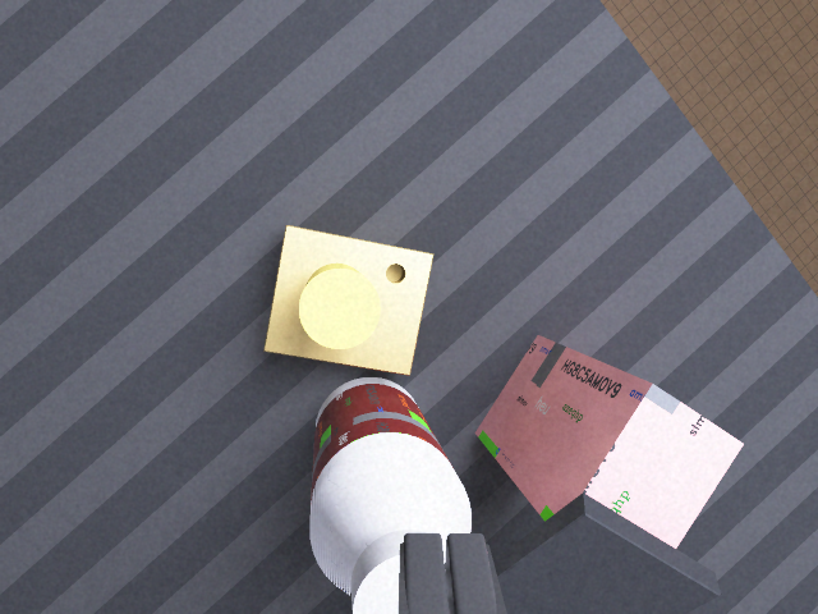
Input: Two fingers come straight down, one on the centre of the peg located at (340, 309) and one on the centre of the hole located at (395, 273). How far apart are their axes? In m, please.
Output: About 0.028m.
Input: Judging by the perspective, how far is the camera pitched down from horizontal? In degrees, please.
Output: About 80°.
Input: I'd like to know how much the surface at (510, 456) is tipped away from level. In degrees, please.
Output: About 90°.
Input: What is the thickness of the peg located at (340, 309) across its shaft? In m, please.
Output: About 0.028m.
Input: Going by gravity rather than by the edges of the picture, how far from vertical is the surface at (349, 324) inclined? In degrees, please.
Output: About 90°.
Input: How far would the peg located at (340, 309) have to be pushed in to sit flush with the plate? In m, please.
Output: About 0.061m.
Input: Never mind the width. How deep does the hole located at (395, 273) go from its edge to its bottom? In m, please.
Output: About 0.013m.
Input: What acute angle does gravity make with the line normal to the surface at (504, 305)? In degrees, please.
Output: About 0°.
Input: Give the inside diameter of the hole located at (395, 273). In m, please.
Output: About 0.009m.
